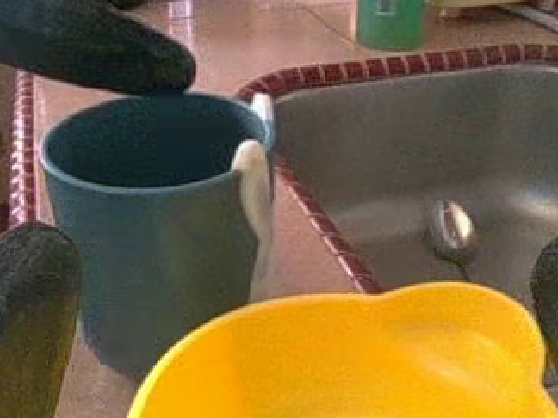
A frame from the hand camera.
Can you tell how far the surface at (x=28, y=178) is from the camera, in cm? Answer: ~42.2 cm.
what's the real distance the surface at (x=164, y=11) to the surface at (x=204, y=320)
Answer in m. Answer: ~0.572 m.
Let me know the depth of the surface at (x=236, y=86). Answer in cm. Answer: ~54.1 cm.
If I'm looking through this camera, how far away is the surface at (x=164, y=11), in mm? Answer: ~741 mm.
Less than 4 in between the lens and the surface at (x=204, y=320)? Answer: No.
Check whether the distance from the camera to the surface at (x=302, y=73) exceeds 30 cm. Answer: Yes.
